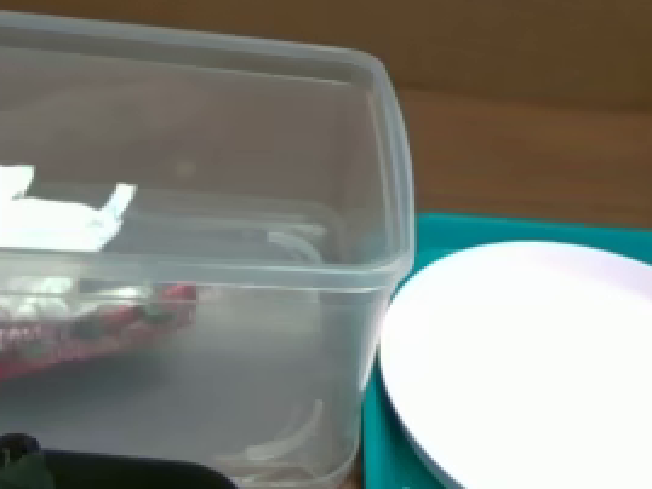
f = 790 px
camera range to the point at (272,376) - 260 millimeters.
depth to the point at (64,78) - 383 millimeters.
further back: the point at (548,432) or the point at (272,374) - The point at (548,432).
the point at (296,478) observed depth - 290 millimeters.
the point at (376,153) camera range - 306 millimeters.
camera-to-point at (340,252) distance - 399 millimeters.
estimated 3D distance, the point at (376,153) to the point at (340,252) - 102 millimeters.
